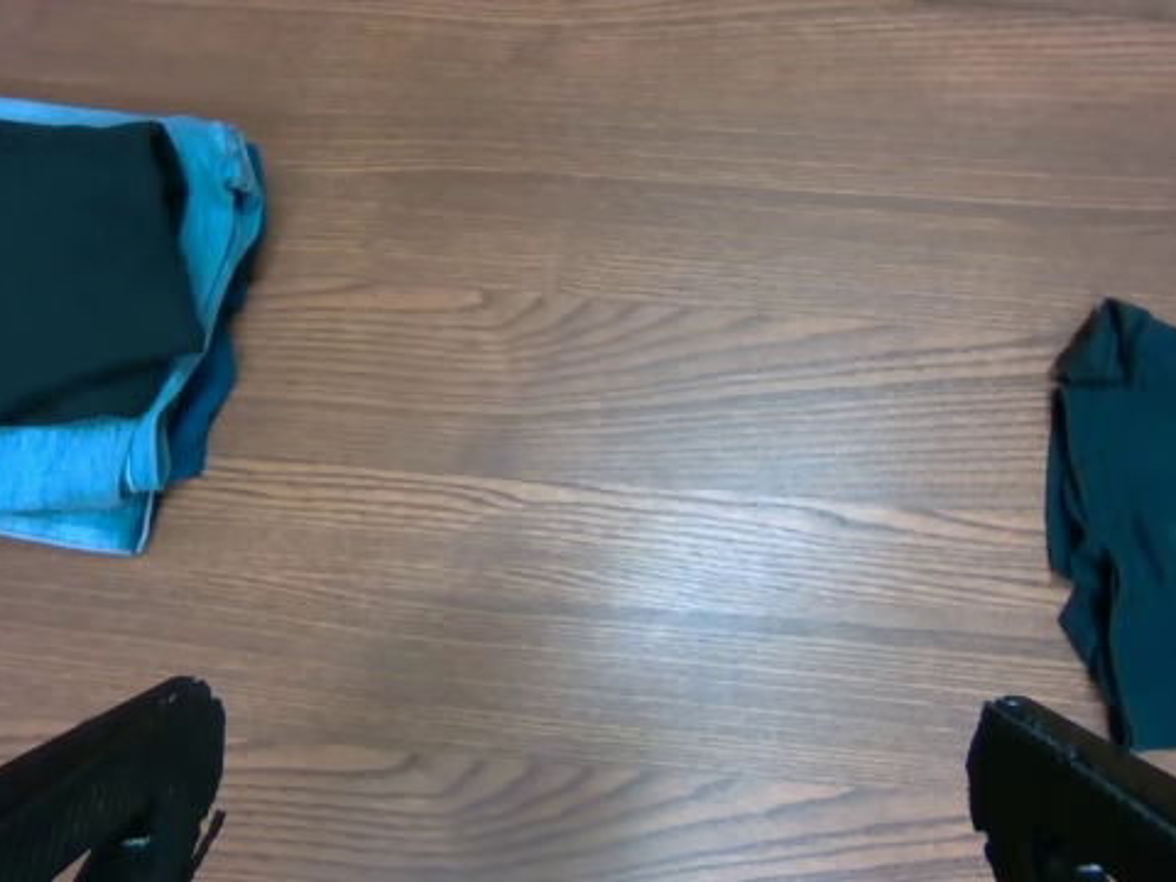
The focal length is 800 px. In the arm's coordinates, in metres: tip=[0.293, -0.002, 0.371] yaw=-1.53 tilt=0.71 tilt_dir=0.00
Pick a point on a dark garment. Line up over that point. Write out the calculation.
Dark garment: pixel (8, 314)
Where the gripper would land: (579, 662)
Offset right in the picture ≈ -0.290 m
Offset up in the picture ≈ 0.167 m
Picture right, in the arm's axes = (cos(yaw), sin(yaw)) = (cos(-1.53), sin(-1.53)) = (0.041, -0.999)
Picture up, in the arm's axes = (-sin(yaw), cos(yaw)) = (0.999, 0.041)
Move = offset right × picture right + offset up × picture up = -0.290 × (0.041, -0.999) + 0.167 × (0.999, 0.041) = (0.155, 0.297) m
Goal = tip + move = (0.293, -0.002) + (0.155, 0.297) = (0.448, 0.295) m
Length of the move = √(0.155² + 0.297²) = 0.335 m
Lined up before moving (within 0.02 m)? 0.335 ≥ 0.02, so no
